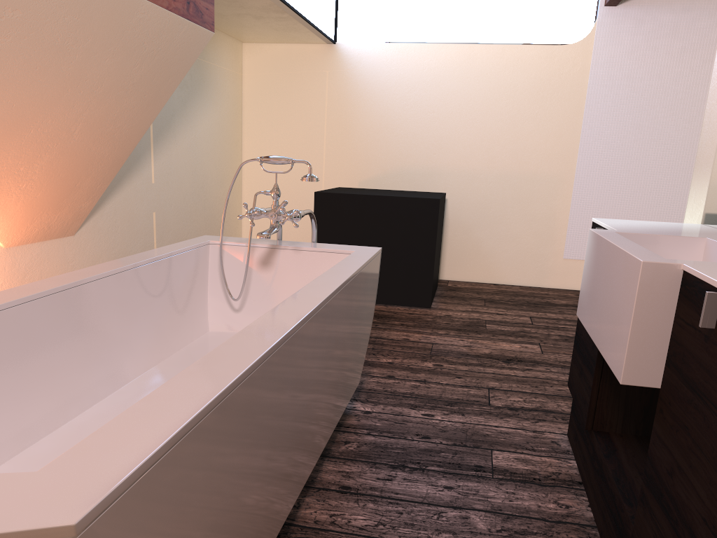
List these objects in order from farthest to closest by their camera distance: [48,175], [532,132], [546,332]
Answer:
1. [532,132]
2. [546,332]
3. [48,175]

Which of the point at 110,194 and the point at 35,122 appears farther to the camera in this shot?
the point at 110,194

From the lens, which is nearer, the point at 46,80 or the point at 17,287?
the point at 17,287

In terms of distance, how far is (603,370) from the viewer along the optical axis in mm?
1939

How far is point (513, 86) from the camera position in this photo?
498 cm

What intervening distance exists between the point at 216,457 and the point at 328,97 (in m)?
4.68

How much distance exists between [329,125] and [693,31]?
2888mm

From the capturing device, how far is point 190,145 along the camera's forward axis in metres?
4.51

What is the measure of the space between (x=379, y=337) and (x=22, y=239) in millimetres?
1902

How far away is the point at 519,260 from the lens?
5.26 metres

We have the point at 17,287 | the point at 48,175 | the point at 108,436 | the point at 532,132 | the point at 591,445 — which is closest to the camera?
the point at 108,436

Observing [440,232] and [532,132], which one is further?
[532,132]

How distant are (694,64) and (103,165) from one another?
14.1 ft

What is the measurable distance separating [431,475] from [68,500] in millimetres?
1567

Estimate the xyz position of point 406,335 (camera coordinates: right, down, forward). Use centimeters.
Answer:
(28, 25, 367)

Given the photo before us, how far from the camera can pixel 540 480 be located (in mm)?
2083

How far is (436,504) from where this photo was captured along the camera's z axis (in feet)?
6.30

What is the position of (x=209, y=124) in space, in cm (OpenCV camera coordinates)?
(-115, -131, 480)

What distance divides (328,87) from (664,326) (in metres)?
4.46

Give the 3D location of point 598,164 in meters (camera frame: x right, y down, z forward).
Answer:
(1.92, -1.03, 4.97)

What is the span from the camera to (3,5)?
180 cm

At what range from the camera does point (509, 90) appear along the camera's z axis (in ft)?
16.4

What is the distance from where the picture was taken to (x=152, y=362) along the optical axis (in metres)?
2.13
